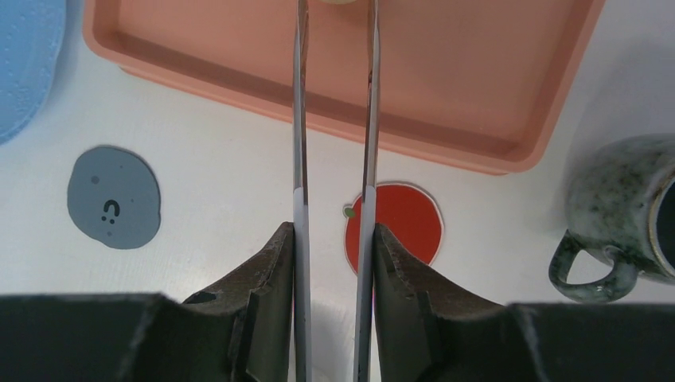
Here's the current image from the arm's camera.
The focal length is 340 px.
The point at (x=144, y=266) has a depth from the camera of 29.8cm.
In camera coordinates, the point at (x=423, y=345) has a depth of 6.1cm.
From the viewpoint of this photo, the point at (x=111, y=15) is 24.7cm away.
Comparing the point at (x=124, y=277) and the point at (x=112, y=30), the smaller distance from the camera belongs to the point at (x=112, y=30).
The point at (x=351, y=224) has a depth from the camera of 28.3cm.
